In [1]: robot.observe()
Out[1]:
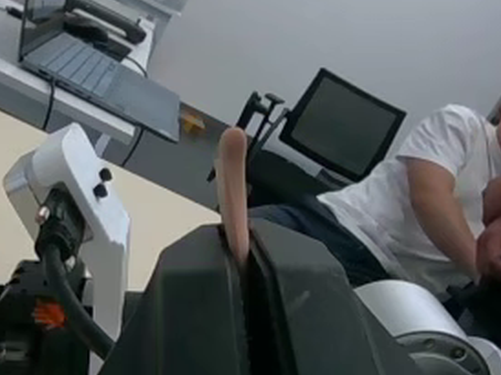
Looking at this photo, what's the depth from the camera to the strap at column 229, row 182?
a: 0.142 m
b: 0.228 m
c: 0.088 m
c
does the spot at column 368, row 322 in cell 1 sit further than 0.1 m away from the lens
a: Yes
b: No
b
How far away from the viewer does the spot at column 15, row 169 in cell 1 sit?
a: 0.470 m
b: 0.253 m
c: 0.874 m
b
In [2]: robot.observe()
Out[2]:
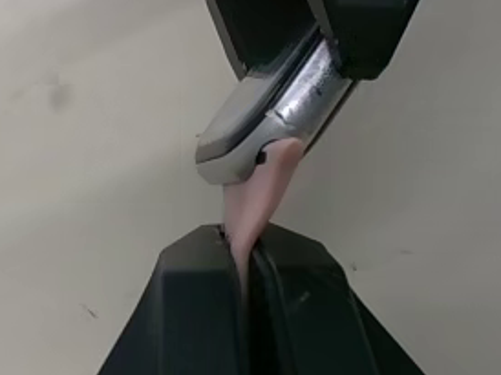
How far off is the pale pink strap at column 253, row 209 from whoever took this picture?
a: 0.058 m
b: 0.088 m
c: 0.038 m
b
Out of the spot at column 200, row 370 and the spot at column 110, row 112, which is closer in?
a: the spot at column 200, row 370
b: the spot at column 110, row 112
a
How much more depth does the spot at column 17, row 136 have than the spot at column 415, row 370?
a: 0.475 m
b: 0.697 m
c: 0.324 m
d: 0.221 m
d
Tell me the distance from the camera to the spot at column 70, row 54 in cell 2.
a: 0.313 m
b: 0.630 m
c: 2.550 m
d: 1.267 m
a
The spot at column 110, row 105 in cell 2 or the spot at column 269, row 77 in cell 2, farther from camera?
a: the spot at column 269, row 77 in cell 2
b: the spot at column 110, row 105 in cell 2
b
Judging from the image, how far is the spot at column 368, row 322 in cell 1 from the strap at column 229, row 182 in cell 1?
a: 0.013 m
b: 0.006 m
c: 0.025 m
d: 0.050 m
c
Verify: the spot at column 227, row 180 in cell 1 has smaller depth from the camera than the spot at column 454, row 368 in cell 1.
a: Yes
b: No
a
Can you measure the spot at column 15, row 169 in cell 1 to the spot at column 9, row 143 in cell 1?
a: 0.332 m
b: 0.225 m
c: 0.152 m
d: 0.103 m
a
